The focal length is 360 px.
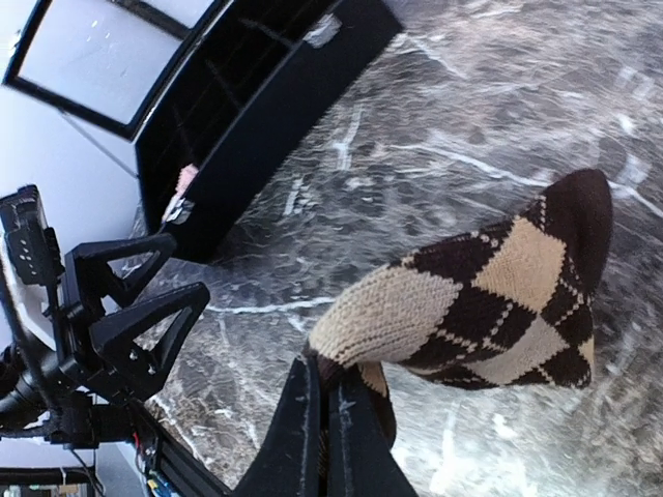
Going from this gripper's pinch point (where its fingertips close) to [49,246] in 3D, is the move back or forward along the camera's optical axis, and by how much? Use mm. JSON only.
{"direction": "forward", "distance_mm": 78}

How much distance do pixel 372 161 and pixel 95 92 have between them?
594 mm

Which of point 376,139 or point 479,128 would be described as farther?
point 376,139

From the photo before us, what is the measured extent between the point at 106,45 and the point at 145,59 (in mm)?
96

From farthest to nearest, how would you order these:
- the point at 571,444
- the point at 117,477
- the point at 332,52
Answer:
the point at 117,477
the point at 332,52
the point at 571,444

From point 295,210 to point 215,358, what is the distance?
7.25 inches

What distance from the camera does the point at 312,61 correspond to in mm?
289

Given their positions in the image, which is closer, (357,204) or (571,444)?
(571,444)

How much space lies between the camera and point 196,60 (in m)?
0.438

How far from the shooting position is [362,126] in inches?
12.11

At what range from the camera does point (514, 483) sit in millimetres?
168

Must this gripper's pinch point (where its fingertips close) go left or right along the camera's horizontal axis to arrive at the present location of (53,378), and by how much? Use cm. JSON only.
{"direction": "left", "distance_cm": 17.8}

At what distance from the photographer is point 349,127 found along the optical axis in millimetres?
317

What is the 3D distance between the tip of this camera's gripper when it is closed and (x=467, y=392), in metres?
0.167

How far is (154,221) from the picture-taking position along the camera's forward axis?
0.390m

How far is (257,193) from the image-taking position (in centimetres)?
37.6

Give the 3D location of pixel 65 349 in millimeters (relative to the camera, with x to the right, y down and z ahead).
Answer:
(-152, 60, 168)

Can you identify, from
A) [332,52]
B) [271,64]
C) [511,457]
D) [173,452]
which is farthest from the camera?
[173,452]

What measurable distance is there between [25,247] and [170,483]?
15.86 inches

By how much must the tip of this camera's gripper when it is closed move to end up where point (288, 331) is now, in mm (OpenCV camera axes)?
(-30, 44, 230)

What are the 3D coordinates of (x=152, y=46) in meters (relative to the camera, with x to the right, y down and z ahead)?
(-0.366, -0.442, 0.625)

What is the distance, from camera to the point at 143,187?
1.383 feet

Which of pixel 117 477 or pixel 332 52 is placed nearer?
pixel 332 52

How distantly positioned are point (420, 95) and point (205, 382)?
1.206ft

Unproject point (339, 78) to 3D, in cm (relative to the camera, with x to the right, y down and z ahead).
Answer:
(1.7, -16.5, 31.5)

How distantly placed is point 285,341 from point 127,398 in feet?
0.487

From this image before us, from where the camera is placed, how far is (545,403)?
17.2 centimetres
